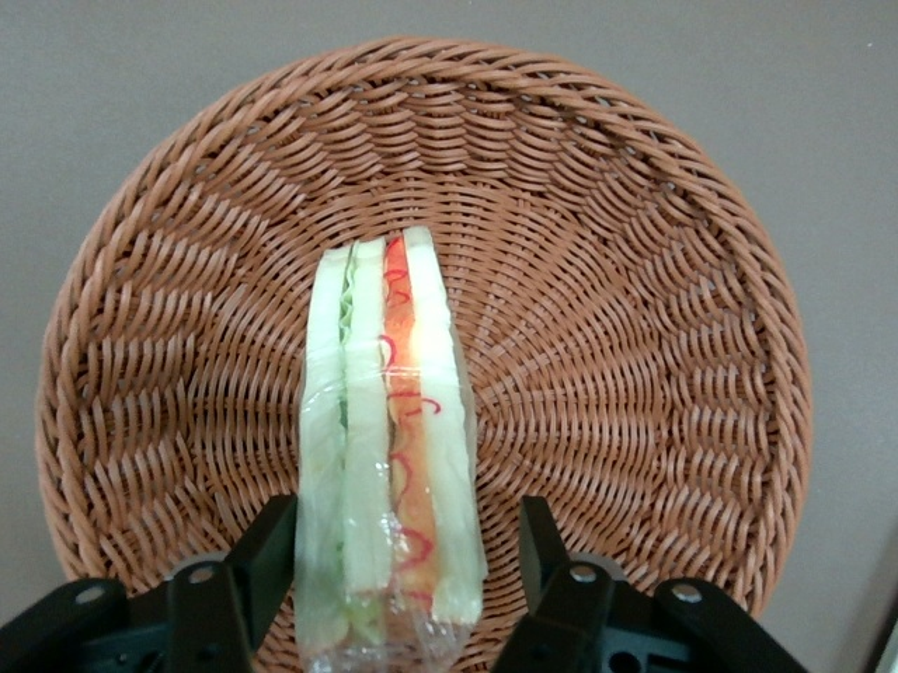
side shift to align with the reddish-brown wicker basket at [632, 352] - 9.6 cm to the right
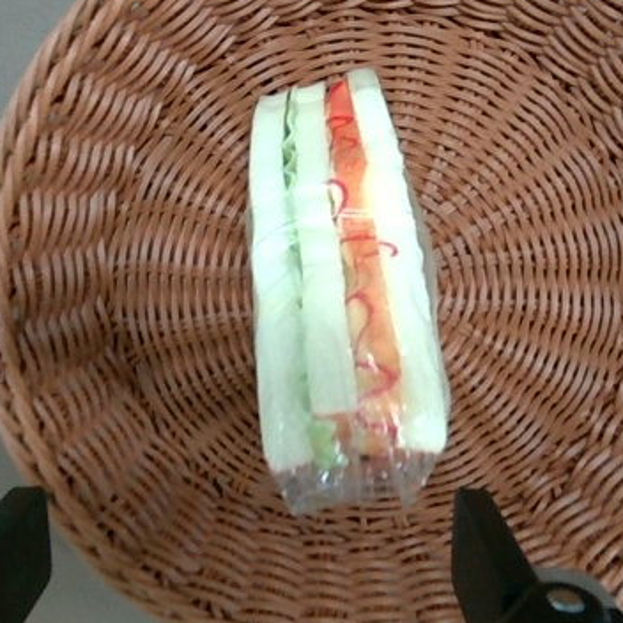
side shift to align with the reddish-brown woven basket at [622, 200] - 14.3 cm to the right
